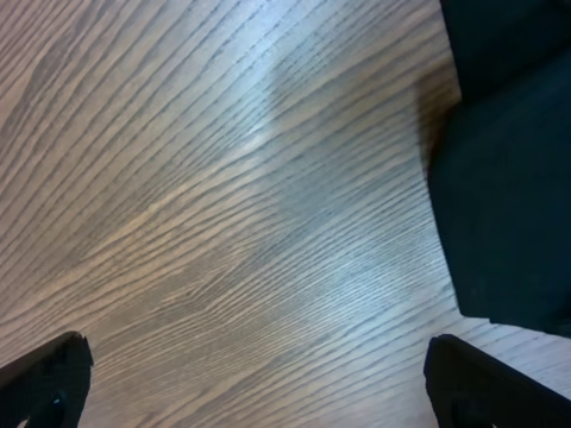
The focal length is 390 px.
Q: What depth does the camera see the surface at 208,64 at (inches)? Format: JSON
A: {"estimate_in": 9}
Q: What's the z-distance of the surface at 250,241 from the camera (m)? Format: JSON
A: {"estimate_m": 0.28}
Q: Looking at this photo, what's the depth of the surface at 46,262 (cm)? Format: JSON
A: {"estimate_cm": 31}
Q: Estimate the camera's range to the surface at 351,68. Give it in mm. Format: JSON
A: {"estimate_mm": 225}
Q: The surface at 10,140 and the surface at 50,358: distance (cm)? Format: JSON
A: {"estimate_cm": 26}
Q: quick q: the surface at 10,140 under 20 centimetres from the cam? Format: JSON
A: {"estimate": false}
